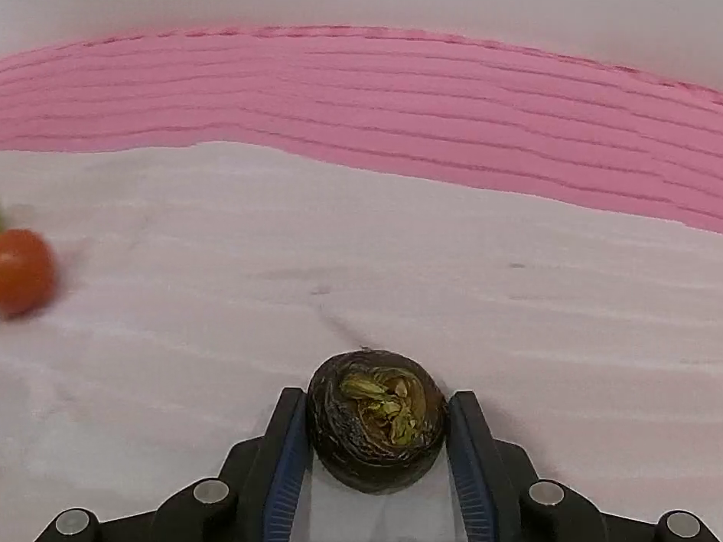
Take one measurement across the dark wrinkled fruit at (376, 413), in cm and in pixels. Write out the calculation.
True span ≈ 3.6 cm
Endpoints: (376, 350), (376, 493)
Span in the image = 493 - 350 = 143 px
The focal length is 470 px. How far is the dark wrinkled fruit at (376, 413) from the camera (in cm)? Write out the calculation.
Depth = focal length * true span / span in the image = 470 * 3.6 / 143 = 11.8 cm
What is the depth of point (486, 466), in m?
0.088
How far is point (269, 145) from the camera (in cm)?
20.4
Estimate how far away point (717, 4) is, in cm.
23.7
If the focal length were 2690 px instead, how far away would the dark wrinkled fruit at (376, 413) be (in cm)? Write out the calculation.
Depth = focal length * true span / span in the image = 2690 * 3.6 / 143 = 67.7 cm
